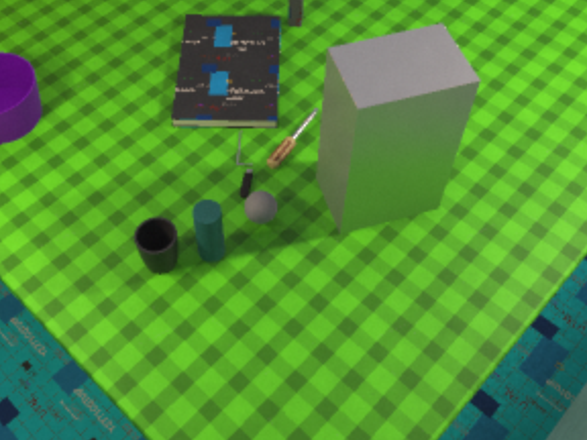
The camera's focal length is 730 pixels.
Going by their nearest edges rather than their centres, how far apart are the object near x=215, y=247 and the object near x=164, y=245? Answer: 2.1 centimetres
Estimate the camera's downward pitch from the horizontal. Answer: 57 degrees
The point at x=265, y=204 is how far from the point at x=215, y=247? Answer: 8.6 centimetres
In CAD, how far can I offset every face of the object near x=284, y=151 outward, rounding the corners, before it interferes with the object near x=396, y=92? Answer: 5.0 centimetres
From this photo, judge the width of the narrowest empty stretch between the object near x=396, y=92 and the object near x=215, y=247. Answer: 14.7 centimetres
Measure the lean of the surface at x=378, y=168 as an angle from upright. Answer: 0 degrees
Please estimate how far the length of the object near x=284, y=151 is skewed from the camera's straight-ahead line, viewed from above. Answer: 30 degrees
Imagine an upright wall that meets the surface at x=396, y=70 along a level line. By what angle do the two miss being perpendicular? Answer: 0 degrees
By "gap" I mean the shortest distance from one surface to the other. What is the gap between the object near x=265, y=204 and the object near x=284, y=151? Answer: 5.5 centimetres
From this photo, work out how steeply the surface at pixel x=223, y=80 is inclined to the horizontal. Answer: 0 degrees
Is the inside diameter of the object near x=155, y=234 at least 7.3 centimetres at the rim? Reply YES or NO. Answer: NO
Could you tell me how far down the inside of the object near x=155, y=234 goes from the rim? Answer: 5.8 centimetres
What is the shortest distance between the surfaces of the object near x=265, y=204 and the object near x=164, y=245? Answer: 9.6 centimetres
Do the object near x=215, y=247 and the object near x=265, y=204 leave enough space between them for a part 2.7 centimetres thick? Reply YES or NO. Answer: YES
